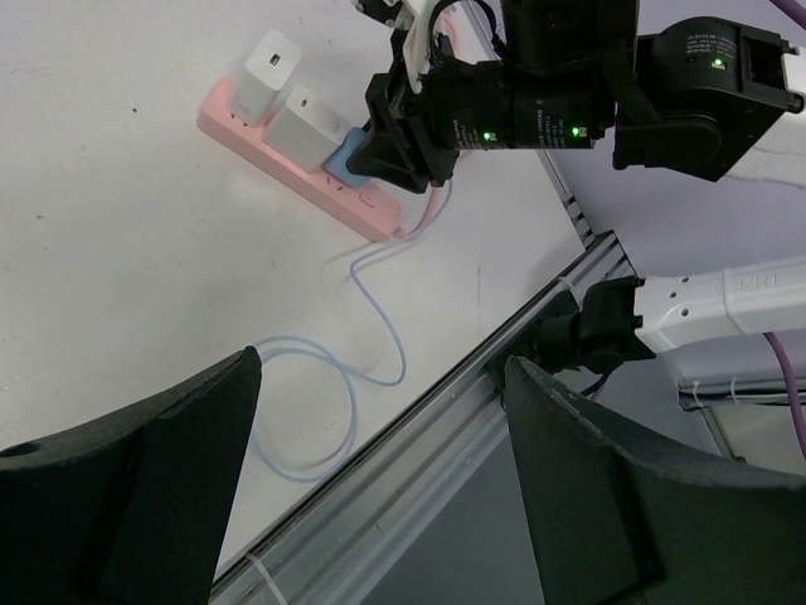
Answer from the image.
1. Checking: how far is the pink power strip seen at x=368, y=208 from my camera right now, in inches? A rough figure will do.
I'd say 19 in.
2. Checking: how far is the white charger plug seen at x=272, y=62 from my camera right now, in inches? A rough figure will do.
I'd say 15 in.
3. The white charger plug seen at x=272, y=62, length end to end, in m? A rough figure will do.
Somewhere around 0.07 m.
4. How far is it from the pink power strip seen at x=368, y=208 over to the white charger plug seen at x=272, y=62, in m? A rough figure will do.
About 0.15 m.
